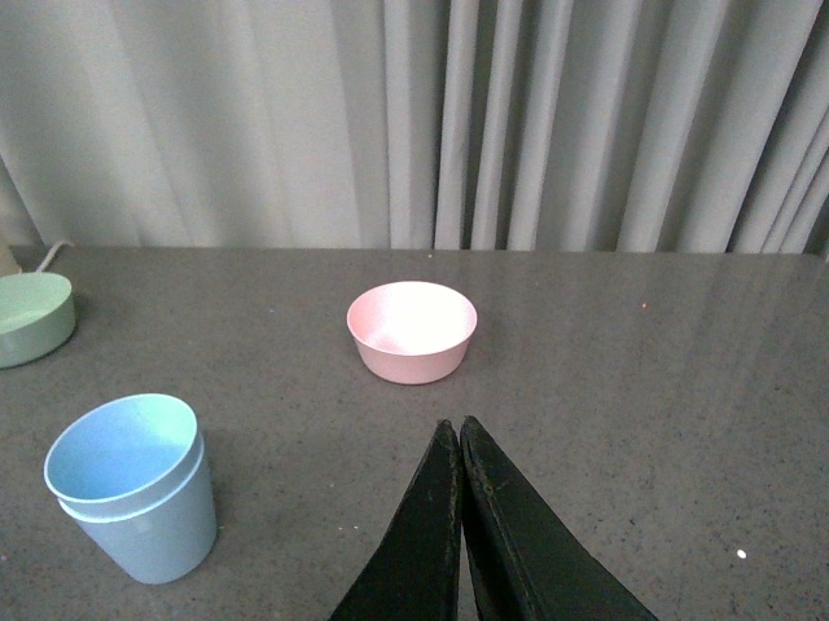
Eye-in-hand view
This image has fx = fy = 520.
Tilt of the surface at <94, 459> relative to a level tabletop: 75°
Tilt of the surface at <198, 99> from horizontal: 87°
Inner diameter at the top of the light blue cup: 0.07 metres
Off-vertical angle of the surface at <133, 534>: 6°
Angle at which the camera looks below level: 32°
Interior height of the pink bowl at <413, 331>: 0.04 metres
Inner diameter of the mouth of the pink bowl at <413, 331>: 0.11 metres
